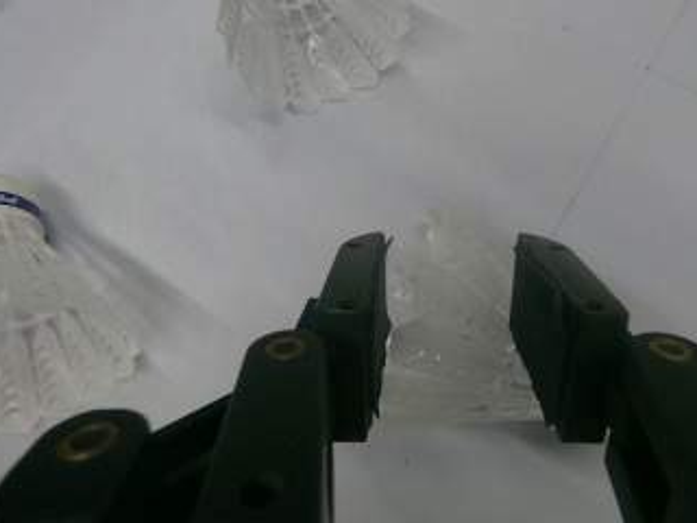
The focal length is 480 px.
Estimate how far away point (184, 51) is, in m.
0.185
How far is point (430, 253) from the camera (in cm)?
15.9
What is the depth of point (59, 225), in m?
0.168
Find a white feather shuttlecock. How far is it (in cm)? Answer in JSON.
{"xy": [456, 375], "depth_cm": 13.9}
